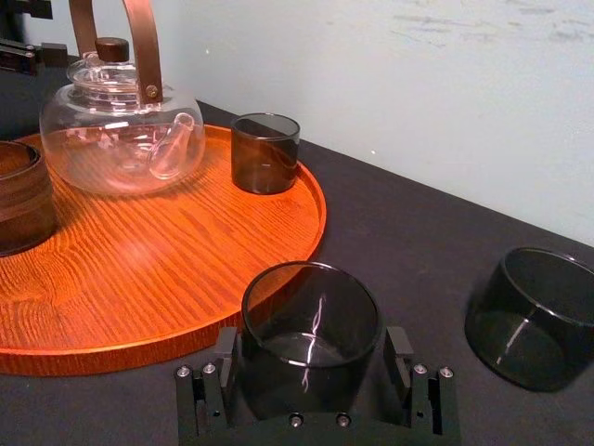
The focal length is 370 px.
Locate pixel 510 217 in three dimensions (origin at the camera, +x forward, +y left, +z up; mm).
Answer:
(391, -228, 12)

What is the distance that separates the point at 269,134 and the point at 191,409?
0.936ft

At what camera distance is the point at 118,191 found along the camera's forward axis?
320mm

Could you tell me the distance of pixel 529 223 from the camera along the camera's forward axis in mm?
384

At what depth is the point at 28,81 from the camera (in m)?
0.604

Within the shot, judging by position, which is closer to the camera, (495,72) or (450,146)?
(495,72)

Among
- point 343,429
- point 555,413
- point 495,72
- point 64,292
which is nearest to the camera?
point 343,429

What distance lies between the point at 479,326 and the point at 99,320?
0.237m

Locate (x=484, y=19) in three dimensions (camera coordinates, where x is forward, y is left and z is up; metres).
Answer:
(0.343, -0.176, 0.198)

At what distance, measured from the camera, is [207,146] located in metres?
0.450

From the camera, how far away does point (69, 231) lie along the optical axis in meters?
0.289

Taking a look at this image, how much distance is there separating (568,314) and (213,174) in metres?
0.333

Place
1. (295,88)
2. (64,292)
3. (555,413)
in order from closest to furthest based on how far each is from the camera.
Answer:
(555,413) < (64,292) < (295,88)

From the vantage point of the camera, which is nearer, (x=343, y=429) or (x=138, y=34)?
(x=343, y=429)

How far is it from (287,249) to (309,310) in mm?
96

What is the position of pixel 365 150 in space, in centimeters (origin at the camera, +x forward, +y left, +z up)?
(47.8, -8.7, 10.2)

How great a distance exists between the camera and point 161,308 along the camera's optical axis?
0.235 m

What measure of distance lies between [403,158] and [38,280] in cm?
38.8

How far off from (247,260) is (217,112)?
37.3 centimetres

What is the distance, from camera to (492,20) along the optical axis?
0.340 meters

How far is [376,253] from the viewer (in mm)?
313

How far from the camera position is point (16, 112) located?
19.38 inches

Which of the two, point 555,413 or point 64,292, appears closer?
point 555,413
